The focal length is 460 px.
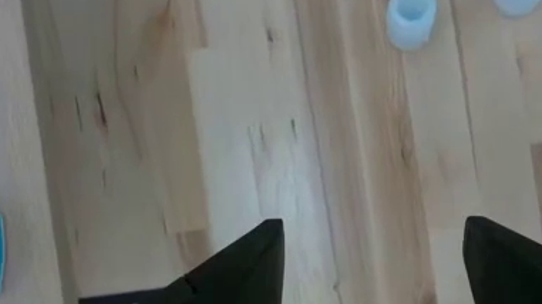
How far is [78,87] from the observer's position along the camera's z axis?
420 mm

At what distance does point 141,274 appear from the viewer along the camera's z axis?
0.41 metres

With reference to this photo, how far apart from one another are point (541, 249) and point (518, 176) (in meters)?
0.29

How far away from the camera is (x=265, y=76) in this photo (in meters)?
0.38

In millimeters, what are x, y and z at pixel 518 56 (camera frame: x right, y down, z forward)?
(193, -75, 338)

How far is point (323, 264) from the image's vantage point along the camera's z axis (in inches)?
14.60

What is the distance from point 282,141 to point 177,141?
0.09 metres

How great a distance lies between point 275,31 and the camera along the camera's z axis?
1.254 feet

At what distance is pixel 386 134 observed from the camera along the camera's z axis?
1.183 feet

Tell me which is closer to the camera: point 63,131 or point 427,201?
point 427,201

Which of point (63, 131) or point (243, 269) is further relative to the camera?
point (63, 131)

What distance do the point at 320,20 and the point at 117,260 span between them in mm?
265

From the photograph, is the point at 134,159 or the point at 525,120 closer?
the point at 525,120

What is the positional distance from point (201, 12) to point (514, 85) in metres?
0.26

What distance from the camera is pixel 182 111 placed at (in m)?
0.40

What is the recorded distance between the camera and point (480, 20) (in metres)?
0.34

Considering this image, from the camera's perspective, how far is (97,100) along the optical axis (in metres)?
0.42

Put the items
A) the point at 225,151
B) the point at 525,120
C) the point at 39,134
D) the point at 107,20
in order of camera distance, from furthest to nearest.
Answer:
1. the point at 107,20
2. the point at 225,151
3. the point at 525,120
4. the point at 39,134

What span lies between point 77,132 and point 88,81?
0.04 m

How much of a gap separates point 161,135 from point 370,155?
0.577ft

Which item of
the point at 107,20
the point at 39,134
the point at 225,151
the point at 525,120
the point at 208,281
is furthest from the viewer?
the point at 107,20

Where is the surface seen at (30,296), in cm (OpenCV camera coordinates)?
(-12.6, 7.7, 25.9)

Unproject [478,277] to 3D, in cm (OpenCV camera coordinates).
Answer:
(4.3, 2.6, 9.1)
